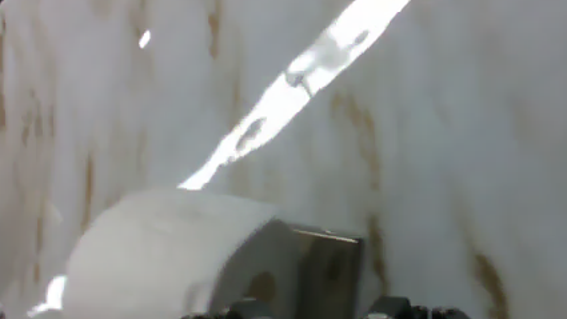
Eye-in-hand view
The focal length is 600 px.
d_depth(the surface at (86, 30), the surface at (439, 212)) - 19cm
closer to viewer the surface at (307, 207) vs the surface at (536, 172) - the surface at (536, 172)
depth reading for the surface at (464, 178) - 35cm
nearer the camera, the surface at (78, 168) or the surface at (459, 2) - the surface at (459, 2)
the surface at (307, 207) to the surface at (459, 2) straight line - 17cm
